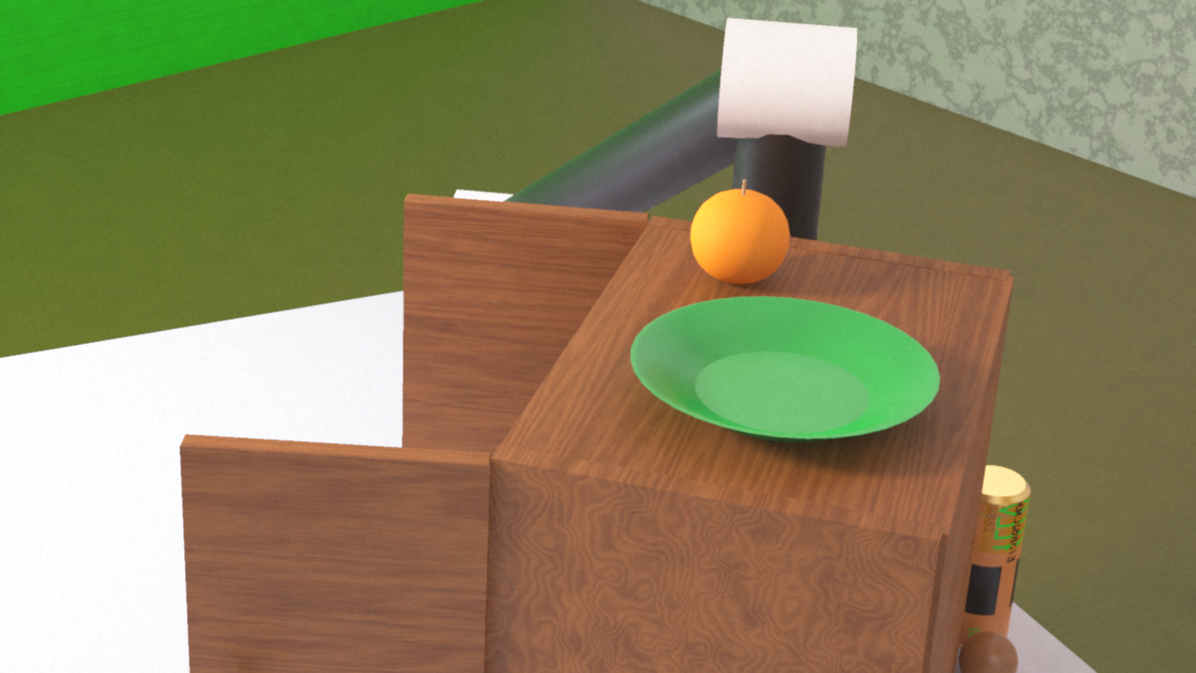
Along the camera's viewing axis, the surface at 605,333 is 1.34m out.
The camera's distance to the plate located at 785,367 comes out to 1.31m.
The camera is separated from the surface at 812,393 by 1.28m.
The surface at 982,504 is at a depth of 1.55m.
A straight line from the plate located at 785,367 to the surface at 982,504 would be 0.31m long.
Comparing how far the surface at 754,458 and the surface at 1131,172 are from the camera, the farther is the surface at 1131,172.
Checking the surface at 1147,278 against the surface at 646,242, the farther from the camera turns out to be the surface at 1147,278.
